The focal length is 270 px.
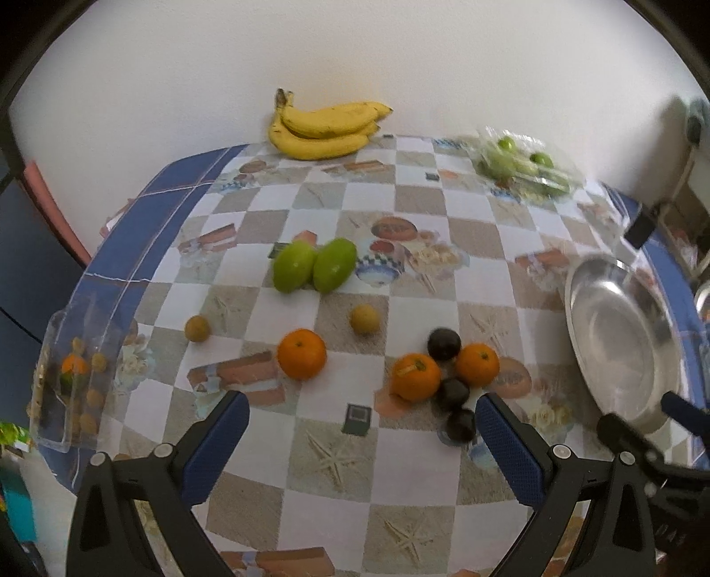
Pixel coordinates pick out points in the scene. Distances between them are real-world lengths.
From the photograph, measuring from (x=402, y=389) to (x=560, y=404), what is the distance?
159 millimetres

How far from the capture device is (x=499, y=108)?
361 mm

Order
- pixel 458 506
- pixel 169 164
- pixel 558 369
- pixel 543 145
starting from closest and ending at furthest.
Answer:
pixel 458 506, pixel 558 369, pixel 543 145, pixel 169 164

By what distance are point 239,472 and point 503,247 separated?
0.360 meters

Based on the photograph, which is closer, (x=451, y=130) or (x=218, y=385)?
(x=218, y=385)

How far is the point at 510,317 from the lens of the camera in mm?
244

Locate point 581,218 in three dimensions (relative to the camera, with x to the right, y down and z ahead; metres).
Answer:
(0.370, -0.158, 0.325)

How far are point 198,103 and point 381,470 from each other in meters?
0.717

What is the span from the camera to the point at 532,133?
1.246 feet

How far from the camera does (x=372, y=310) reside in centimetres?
23.2

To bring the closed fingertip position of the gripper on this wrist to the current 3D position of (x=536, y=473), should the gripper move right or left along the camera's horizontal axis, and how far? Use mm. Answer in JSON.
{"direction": "right", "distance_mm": 51}

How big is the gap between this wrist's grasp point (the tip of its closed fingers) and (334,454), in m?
0.097

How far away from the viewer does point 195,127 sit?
0.435 m

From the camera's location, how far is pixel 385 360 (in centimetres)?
22.9

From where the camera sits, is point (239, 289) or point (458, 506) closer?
point (458, 506)

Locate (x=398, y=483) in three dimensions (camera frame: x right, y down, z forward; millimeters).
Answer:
(29, 129, 176)

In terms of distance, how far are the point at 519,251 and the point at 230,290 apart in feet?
1.114

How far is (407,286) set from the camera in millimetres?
267

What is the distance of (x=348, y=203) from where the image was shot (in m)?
0.334

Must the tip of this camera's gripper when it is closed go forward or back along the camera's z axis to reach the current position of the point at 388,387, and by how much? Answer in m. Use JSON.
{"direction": "forward", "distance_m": 0.086}

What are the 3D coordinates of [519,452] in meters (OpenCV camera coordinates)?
(0.050, 0.044, 0.067)

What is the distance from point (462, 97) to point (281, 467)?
60.6 cm

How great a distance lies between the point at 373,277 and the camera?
10.79 inches

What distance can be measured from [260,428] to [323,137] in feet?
1.399

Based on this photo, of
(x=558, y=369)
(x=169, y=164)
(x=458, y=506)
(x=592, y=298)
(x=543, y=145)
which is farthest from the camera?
(x=169, y=164)

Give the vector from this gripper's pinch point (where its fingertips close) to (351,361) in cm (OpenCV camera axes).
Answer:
(-0.7, 0.6, 9.9)

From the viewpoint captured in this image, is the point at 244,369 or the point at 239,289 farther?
the point at 239,289
